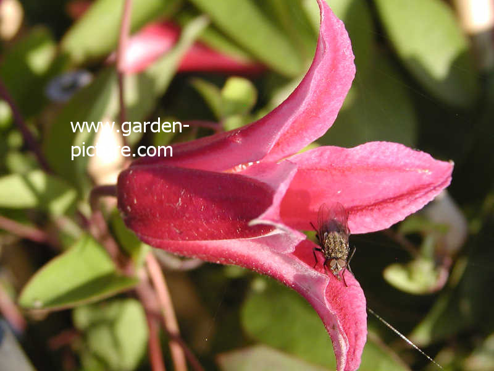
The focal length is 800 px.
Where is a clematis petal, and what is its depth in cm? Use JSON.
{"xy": [202, 202], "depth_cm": 8.6}
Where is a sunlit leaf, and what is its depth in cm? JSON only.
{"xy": [75, 279], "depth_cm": 11.5}
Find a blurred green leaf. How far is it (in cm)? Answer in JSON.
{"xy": [108, 106], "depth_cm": 13.0}
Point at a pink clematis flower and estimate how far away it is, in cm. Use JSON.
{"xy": [191, 59], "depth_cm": 14.9}
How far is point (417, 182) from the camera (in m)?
0.086
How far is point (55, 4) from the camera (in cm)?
16.2
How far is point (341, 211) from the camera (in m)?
0.089
